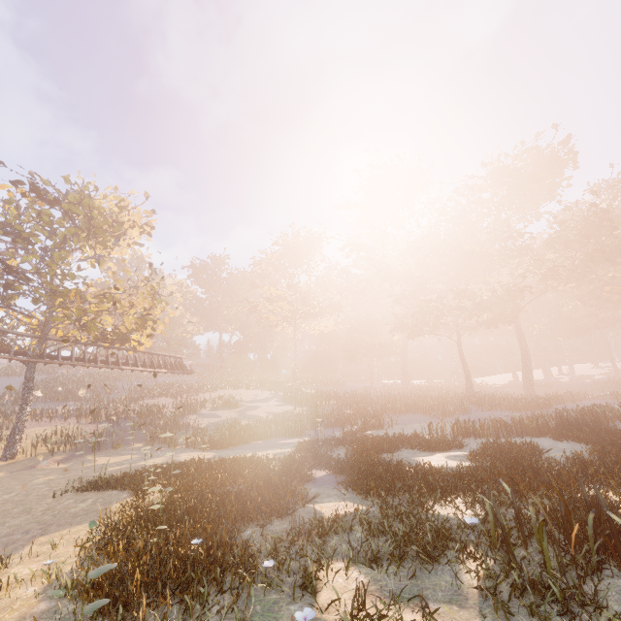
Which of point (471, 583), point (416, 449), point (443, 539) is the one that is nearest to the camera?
point (471, 583)

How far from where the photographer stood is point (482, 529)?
6066 millimetres

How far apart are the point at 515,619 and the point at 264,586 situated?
359cm

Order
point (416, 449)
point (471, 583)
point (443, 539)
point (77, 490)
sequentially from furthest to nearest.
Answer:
1. point (416, 449)
2. point (77, 490)
3. point (443, 539)
4. point (471, 583)

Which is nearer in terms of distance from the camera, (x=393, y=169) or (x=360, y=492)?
(x=360, y=492)

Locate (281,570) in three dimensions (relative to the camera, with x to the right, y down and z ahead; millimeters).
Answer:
(-472, 4284, 5125)

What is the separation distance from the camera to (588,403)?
33.8 meters

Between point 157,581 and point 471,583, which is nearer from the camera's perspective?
point 471,583

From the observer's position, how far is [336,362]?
77438 millimetres

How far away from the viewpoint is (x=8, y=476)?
667 inches

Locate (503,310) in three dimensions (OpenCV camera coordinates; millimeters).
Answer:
(25821, -65, 41625)

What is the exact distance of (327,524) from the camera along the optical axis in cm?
668

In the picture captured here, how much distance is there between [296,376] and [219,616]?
158ft

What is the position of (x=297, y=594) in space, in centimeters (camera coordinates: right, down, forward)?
(-20, 440, 481)

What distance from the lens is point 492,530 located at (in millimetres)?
5672

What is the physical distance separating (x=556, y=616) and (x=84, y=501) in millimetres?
13722

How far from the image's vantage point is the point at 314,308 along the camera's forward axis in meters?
50.2

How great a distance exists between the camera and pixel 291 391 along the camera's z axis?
42375 mm

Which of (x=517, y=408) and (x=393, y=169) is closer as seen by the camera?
(x=517, y=408)

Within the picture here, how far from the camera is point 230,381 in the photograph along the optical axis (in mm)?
56094

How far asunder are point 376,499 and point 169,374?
6443cm

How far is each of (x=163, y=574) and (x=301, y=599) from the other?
2.25 metres

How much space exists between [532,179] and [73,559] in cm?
5713
